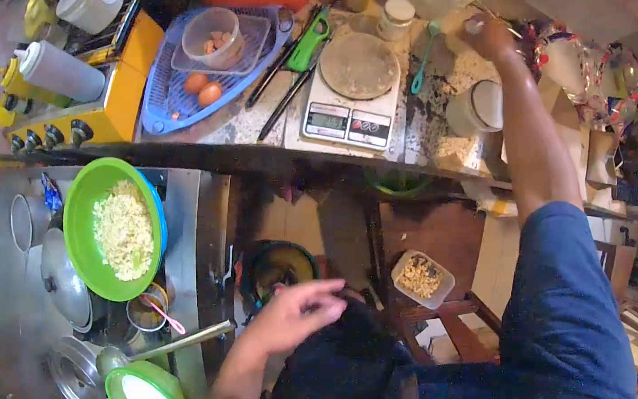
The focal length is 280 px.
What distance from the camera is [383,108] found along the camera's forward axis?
45.1cm

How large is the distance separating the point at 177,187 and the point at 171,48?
0.269 metres

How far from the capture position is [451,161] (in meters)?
0.478

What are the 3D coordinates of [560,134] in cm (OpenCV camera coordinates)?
(58.4, -18.0, 47.4)

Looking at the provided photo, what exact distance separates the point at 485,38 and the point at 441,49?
139mm

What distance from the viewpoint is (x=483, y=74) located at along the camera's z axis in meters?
0.476

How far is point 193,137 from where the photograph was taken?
0.470 meters

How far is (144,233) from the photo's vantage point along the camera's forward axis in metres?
0.421

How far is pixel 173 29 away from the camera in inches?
15.67

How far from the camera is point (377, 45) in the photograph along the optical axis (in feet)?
1.451

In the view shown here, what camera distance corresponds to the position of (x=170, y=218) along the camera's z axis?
0.481 m

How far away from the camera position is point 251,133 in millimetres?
473

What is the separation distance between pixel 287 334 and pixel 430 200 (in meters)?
0.712

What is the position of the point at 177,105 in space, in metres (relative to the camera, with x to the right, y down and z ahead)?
(-0.275, -0.183, 0.463)

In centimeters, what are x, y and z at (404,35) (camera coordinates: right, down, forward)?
(16.0, -33.4, 46.7)
